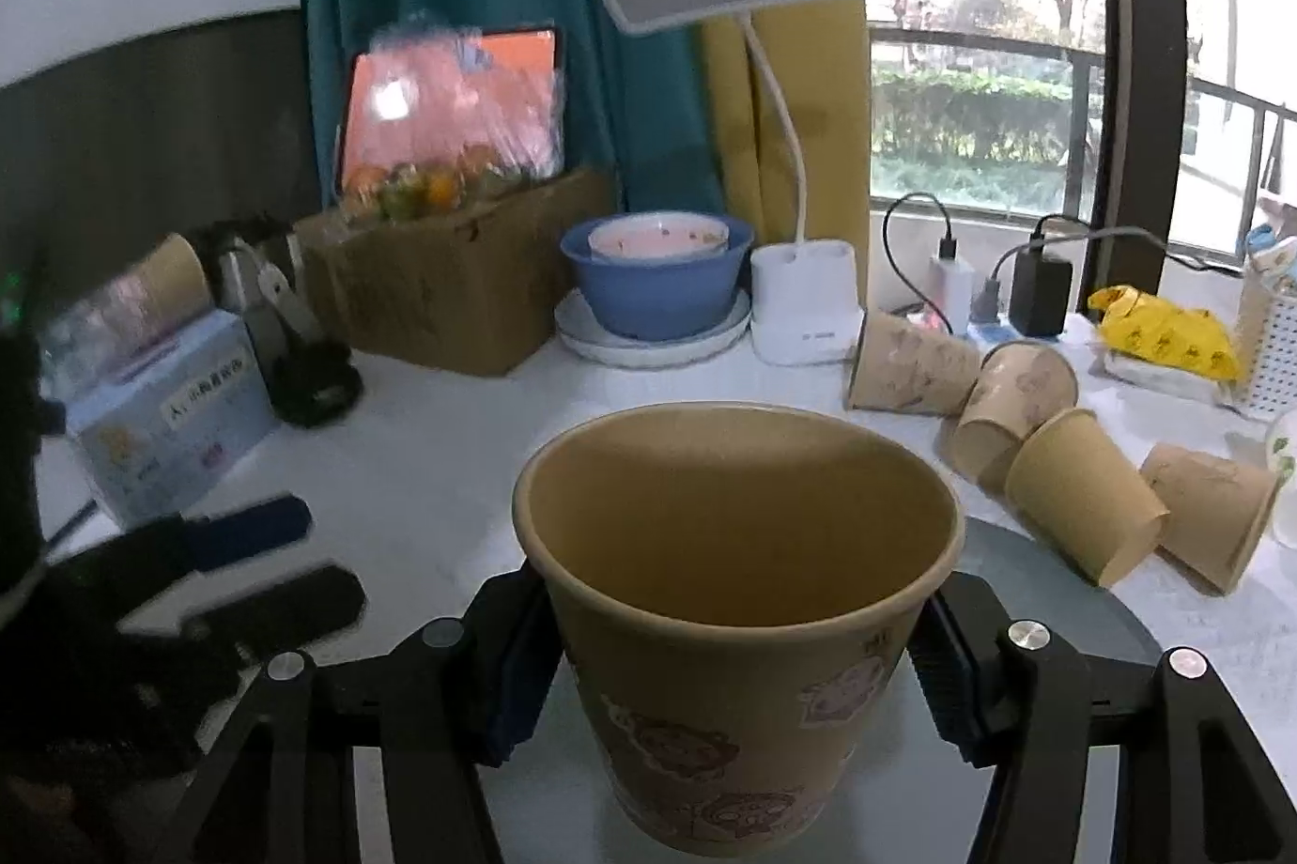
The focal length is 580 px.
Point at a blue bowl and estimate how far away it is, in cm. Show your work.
Position in the image: (658, 280)
Opposite edges: (576, 281), (737, 277)
Span in pixels = sqrt((737 - 576)^2 + (281 - 277)^2) = 161 px
Actual span ≈ 13.1 cm
Distance = focal length * actual span / span in pixels = 580 * 13.1 / 161 = 47.2 cm
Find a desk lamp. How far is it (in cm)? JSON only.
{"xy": [804, 308], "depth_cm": 48.8}
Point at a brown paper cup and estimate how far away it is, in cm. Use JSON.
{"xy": [738, 599], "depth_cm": 12.6}
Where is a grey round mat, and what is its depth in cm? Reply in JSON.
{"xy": [1053, 599], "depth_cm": 24.1}
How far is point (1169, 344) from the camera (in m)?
0.38
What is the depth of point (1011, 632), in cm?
7.5
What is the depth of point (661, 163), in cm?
52.6
